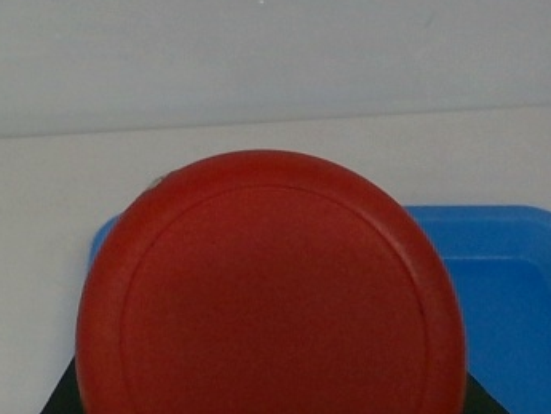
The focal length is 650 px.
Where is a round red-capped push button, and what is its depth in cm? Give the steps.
Pixel: (272, 339)
Opposite edges: (79, 326), (462, 326)
Span in pixels = 462 - 79 = 383 px
Actual span ≈ 3.8 cm
Depth = focal length * actual span / span in pixels = 650 * 3.8 / 383 = 6.4 cm
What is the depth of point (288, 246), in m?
0.066
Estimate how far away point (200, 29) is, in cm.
55.9
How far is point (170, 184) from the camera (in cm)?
6.9
